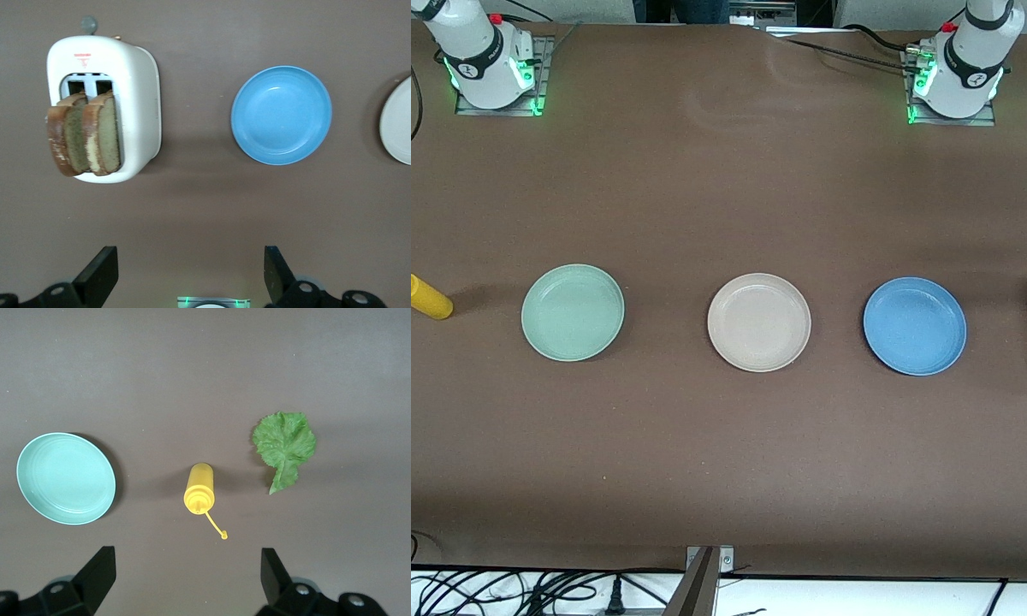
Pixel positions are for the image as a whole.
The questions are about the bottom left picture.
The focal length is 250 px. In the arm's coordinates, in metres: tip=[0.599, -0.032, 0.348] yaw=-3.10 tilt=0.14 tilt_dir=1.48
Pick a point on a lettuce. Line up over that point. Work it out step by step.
Lettuce: pixel (284, 444)
Spot straight below the gripper: (203, 449)
Error right in the picture ≈ 0.160 m
Error up in the picture ≈ 0.010 m
Picture right, in the arm's axes = (cos(yaw), sin(yaw)) = (cos(-3.10), sin(-3.10)) = (-0.999, -0.042)
Picture up, in the arm's axes = (-sin(yaw), cos(yaw)) = (0.042, -0.999)
Move = error right × picture right + error up × picture up = 0.160 × (-0.999, -0.042) + 0.010 × (0.042, -0.999) = (-0.159, -0.017) m
New position = tip + move = (0.599, -0.032) + (-0.159, -0.017) = (0.440, -0.049) m
Length of the move = √((-0.159)² + (-0.017)²) = 0.160 m
Lined up before moving (within 0.02 m)? 0.160 ≥ 0.02, so no
